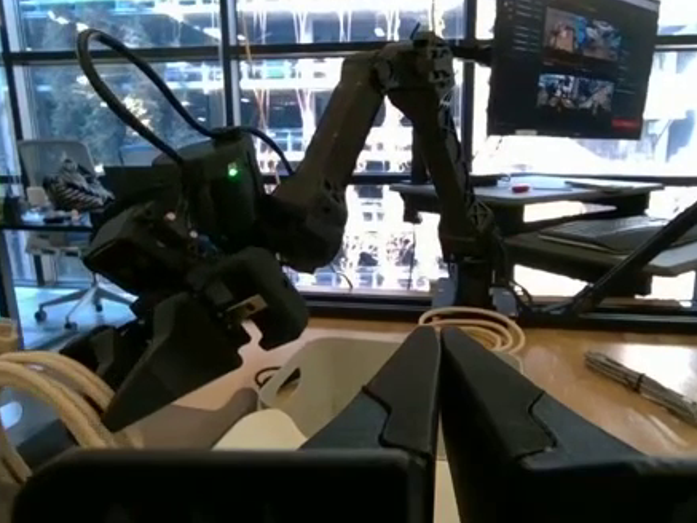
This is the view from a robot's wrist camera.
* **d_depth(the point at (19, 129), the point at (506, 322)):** 3061 mm
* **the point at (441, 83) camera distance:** 569 mm
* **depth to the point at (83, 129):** 3694 mm
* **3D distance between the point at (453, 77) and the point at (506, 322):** 330 mm
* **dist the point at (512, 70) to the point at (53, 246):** 3085 mm
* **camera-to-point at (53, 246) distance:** 3271 mm
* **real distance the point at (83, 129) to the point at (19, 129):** 468 mm
